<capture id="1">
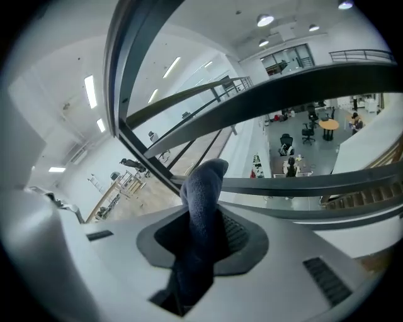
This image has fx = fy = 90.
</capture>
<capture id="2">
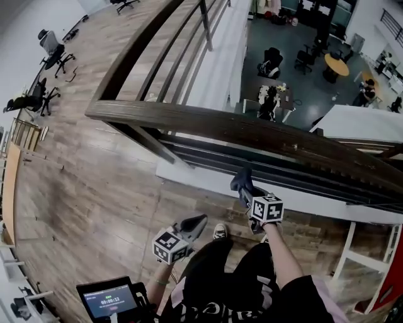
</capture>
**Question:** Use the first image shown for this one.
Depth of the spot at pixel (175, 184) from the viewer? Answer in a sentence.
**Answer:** Relative to the camera, the spot at pixel (175, 184) sits at a depth of 0.50 m.

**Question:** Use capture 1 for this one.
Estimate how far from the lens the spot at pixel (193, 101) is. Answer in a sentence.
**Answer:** The spot at pixel (193, 101) is at a depth of 5.08 m.

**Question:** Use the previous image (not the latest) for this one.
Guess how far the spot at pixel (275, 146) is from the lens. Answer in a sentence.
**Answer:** The distance between the lens and the spot at pixel (275, 146) is 4.37 m.

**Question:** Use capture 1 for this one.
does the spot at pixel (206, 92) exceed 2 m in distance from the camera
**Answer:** Yep.

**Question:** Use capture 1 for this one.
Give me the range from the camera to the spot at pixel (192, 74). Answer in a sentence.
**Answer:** The z-distance from the camera to the spot at pixel (192, 74) is 4.05 m.

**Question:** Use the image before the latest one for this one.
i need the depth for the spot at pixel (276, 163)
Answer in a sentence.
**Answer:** The z-distance from the camera to the spot at pixel (276, 163) is 3.10 m.

